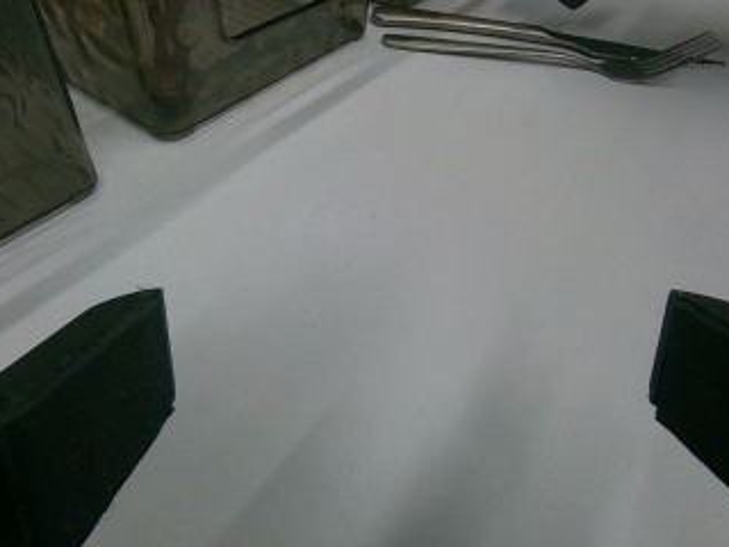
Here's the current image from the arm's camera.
**Camera-wise, point <83, 78> or point <420, 286>, which is closer?**
point <420, 286>

**Please report the distance between the lens and point <488, 231>.**
0.198 m

**I want to know how far point <140, 169> is from the camera.**
0.197 m

**Which lies at the greater depth: point <645, 224> or point <707, 361>?**
point <645, 224>

